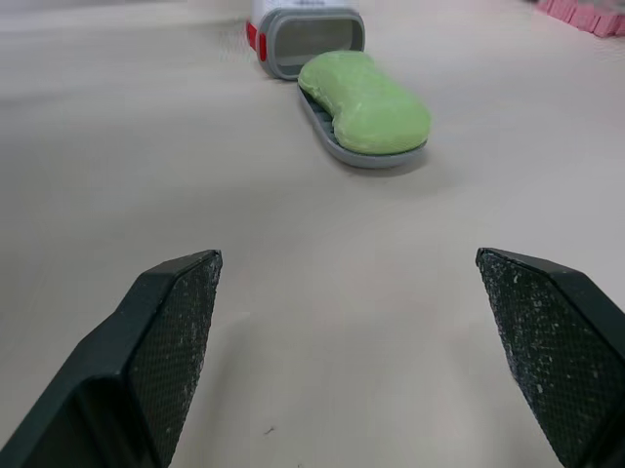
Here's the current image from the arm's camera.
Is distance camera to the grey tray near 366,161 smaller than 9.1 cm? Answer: No.
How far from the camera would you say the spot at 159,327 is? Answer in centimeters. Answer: About 6.5 cm.
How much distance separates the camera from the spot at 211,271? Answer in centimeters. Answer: About 9.7 cm.
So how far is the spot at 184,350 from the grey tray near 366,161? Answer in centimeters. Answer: About 14.7 cm.
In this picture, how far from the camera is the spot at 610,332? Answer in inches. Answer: About 2.4 in.
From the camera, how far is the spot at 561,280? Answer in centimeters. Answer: About 7.3 cm.
